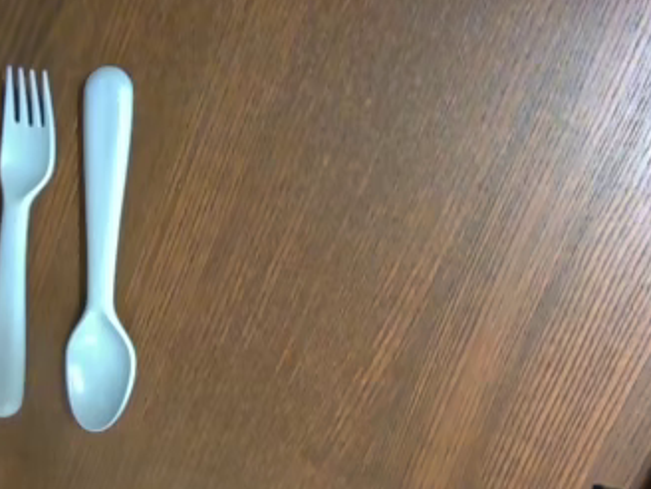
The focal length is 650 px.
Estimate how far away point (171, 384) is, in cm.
30.2
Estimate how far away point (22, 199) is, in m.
0.289
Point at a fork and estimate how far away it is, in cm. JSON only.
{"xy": [26, 163], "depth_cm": 28.9}
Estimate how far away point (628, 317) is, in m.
0.270
